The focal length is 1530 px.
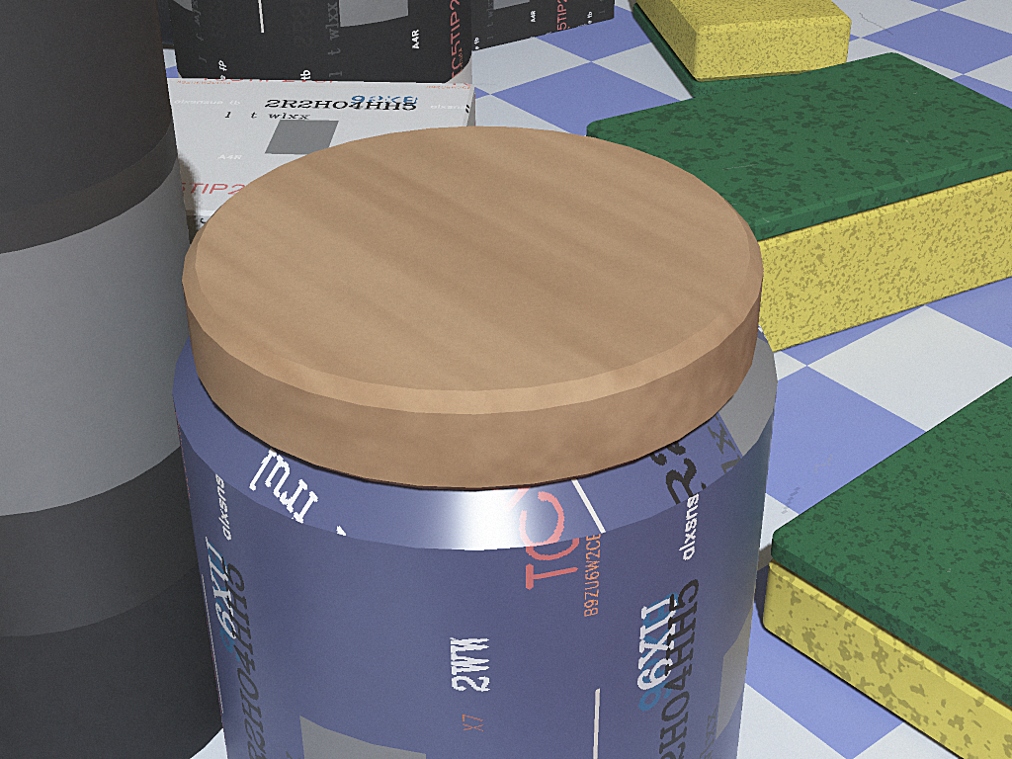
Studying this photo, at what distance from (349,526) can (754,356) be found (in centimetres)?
6.6

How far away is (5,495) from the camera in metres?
0.232

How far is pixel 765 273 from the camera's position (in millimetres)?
374

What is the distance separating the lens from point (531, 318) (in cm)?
19.8

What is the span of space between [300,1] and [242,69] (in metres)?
0.028

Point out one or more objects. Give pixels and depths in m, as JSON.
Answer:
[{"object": "sponge", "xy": [743, 39], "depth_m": 0.519}]

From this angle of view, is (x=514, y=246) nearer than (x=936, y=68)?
Yes

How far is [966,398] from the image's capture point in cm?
37.4

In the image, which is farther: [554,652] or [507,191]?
[507,191]

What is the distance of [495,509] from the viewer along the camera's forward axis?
19.1 centimetres

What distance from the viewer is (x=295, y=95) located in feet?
1.143

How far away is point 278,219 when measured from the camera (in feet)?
0.726

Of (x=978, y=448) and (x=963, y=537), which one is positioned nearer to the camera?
(x=963, y=537)

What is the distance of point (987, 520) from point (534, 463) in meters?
0.141

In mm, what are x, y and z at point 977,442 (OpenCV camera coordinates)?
(98, 13, 317)

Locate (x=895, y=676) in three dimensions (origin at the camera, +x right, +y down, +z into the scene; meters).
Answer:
(0.071, 0.054, 0.280)

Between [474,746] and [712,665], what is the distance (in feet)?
0.124

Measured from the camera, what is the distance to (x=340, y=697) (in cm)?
21.0
